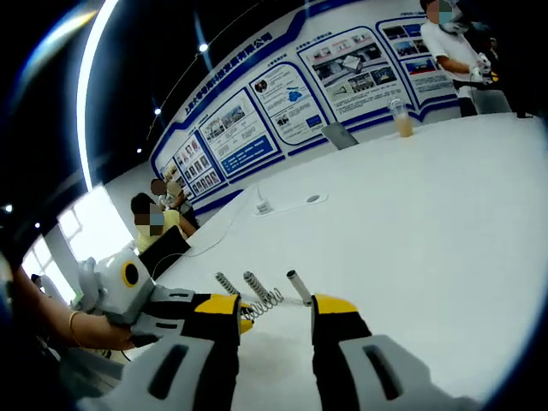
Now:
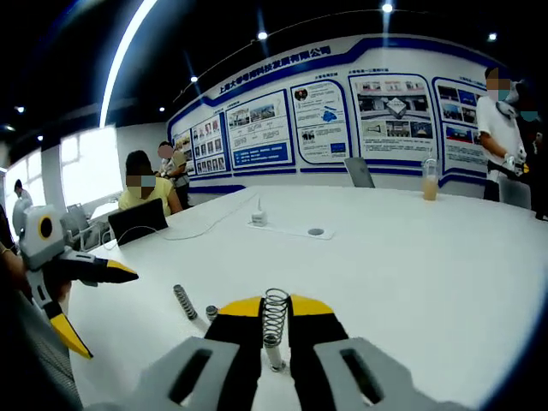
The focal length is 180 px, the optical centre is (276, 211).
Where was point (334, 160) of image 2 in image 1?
[314, 134]
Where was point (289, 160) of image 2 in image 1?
[275, 149]
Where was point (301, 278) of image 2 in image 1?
[310, 236]
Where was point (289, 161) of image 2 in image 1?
[275, 150]
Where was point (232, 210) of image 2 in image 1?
[239, 211]
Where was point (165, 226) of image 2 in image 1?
[188, 247]
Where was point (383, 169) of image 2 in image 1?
[361, 125]
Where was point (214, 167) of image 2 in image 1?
[209, 183]
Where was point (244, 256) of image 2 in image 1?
[261, 239]
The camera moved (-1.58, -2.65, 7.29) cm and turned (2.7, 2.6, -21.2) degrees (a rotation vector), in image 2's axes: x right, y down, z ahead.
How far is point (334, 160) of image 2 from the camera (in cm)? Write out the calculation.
Same point in image 1: (314, 134)
Lens distortion: too large to triangulate
Depth ≈ 202.7 cm
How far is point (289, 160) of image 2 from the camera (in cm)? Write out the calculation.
Same point in image 1: (275, 149)
Lens distortion: small
Corrected for the turn = (275, 149) rotated by (-2.7, -2.6, 21.2) degrees = (288, 161)
Parallax in x = 288 − 289 = -1 px, too small to triangulate
Depth ≈ 235.8 cm
